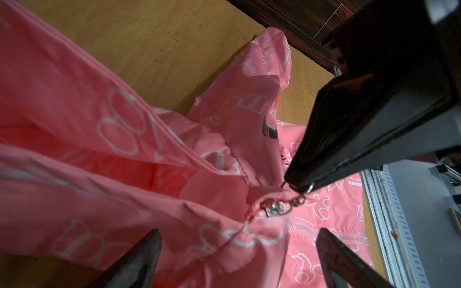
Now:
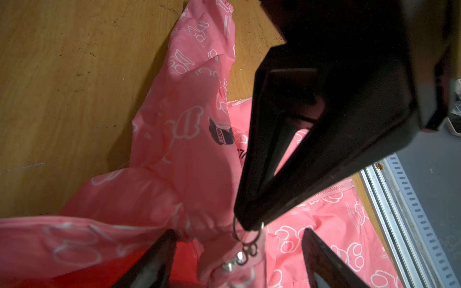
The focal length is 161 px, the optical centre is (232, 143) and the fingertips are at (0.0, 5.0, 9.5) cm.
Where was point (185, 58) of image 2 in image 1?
[253, 68]
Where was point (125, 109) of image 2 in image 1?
[189, 91]
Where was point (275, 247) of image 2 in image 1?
[292, 271]
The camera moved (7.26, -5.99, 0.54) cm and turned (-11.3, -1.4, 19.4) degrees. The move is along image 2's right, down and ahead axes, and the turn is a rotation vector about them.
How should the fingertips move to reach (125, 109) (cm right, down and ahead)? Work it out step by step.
Same point in image 1: (189, 91)
Lens distortion: small
Without the rotation = (189, 91) rotated by (11.3, 1.4, -19.4) degrees = (169, 73)
Shift in x = 169 - 125 = 44 px
Pixels from centre = 169 - 232 = -63 px
Depth = (focal length × move right - pixels from centre × move ahead) / shift = (161 × 7.26 - (-63) × 0.54) / 44 = (1168.86 - (-34.02)) / 44 = 1202.88 / 44 = 27.3 cm
Right of the camera ≈ -18.1 cm
Down from the camera ≈ -5.4 cm
Offset = (right, down, depth) - fingertips = (-18.1, -5.4, 27.3) - (0.0, 5.0, 9.5) = (-18.1, -10.4, 17.8) cm
Between the fingers? no
